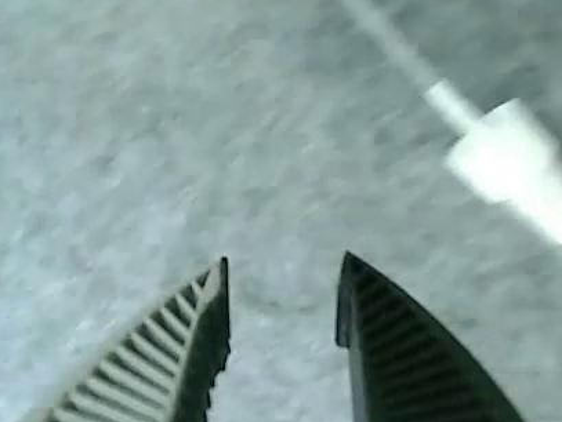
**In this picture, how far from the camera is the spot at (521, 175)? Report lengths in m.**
Depth: 0.176 m.

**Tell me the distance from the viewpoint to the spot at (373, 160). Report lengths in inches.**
Estimated at 7.4 in.

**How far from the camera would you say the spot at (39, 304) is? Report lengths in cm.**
Close to 22.0 cm.

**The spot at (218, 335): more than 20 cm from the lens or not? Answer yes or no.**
no

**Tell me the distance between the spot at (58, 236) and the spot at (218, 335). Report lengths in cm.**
Somewhere around 11.0 cm.

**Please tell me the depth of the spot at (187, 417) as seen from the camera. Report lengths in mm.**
Depth: 98 mm.

